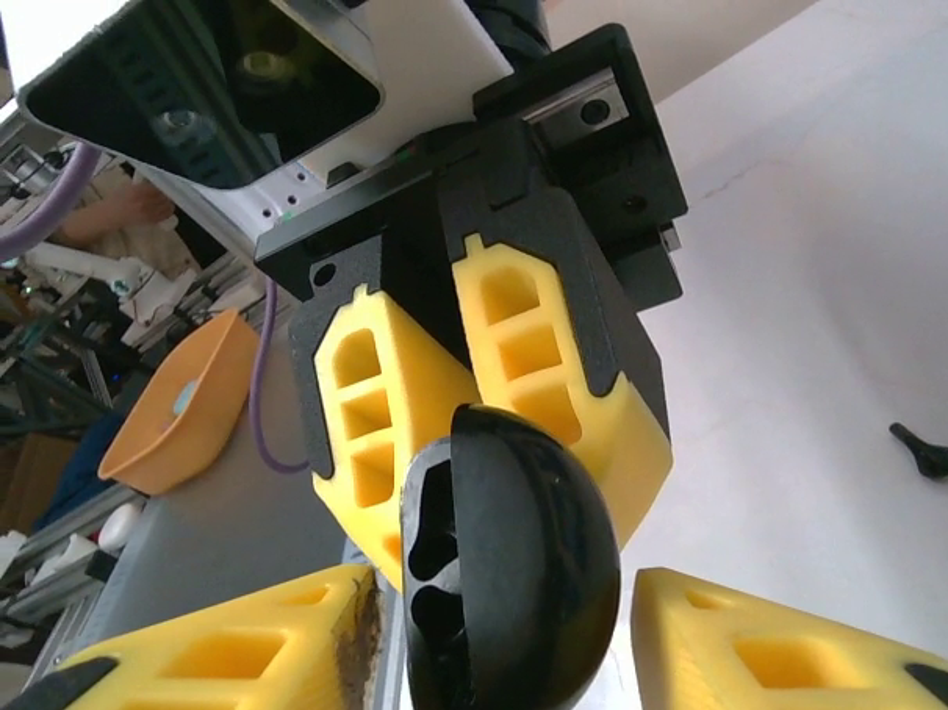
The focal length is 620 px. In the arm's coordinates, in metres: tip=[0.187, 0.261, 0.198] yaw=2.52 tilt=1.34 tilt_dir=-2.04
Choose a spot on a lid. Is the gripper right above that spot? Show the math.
Lid: at (532, 595)
Where the gripper would land: below the image
Offset right in the image ≈ 0.013 m
Offset up in the image ≈ -0.010 m (measured in the arm's xy plane; from this camera angle, the point appears above the landing spot)
Image right, in the arm's axes = (cos(yaw), sin(yaw)) = (cos(2.52), sin(2.52)) = (-0.813, 0.582)
Image up, in the arm's axes = (-sin(yaw), cos(yaw)) = (-0.582, -0.813)
Move = offset right · image right + offset up · image up = 0.013 · (-0.813, 0.582) + (-0.010) · (-0.582, -0.813) = (-0.005, 0.016) m
New position = tip + move = (0.187, 0.261) + (-0.005, 0.016) = (0.182, 0.277) m
Length of the move = √((-0.005)² + 0.016²) = 0.017 m
Lined up (within 0.02 m)? 0.017 < 0.02, so yes
